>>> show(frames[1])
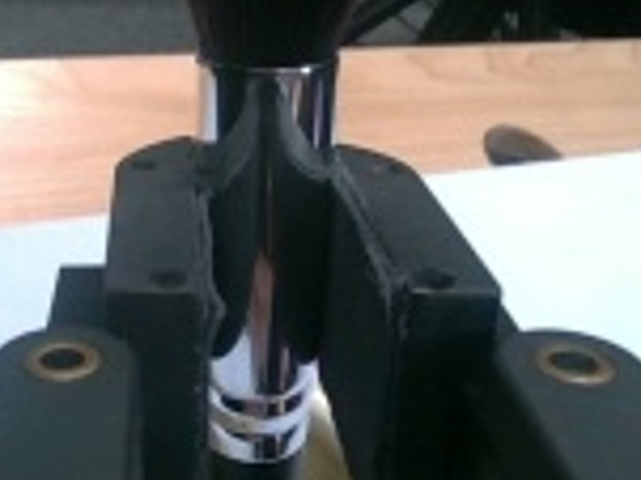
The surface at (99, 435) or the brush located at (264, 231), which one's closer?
The surface at (99, 435).
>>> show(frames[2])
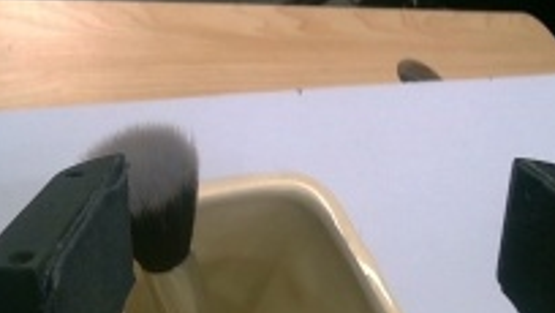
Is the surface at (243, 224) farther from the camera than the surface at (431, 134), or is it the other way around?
The surface at (431, 134).
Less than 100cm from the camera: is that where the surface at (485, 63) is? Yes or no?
Yes.
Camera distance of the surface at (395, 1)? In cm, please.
Approx. 169.4cm.
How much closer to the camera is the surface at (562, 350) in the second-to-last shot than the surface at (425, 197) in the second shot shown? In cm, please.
29.2cm.
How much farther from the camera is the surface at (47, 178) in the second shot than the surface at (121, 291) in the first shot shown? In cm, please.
18.9cm.
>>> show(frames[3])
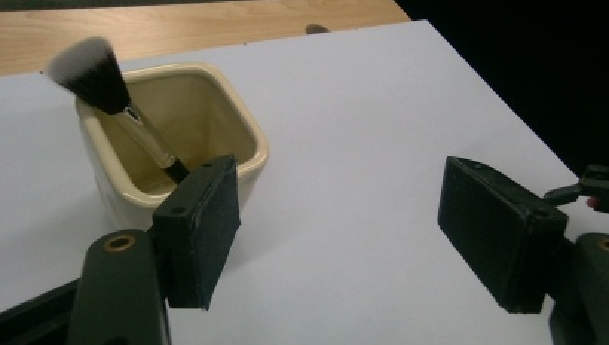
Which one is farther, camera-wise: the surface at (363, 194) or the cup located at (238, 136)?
The surface at (363, 194).
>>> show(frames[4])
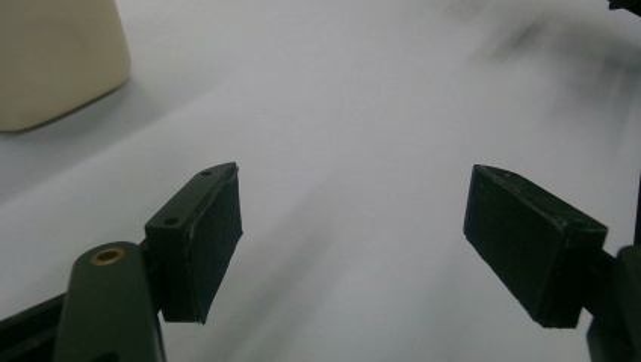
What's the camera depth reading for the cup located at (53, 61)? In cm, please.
Approx. 15.0cm.
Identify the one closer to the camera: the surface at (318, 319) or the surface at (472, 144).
The surface at (318, 319).
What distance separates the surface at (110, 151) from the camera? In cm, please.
Approx. 17.3cm.
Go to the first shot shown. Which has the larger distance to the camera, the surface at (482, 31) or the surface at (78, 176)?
The surface at (482, 31).
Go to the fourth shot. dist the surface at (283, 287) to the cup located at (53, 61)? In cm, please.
Approx. 14.9cm.
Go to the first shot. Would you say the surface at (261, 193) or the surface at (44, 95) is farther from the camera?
The surface at (44, 95).
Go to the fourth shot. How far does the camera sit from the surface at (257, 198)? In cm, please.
Approx. 17.6cm.
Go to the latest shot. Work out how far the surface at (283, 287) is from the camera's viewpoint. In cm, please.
Approx. 15.3cm.
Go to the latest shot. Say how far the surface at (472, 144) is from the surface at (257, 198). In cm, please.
Approx. 15.9cm.
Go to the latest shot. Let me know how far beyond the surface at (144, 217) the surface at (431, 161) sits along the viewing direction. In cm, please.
Approx. 6.0cm.
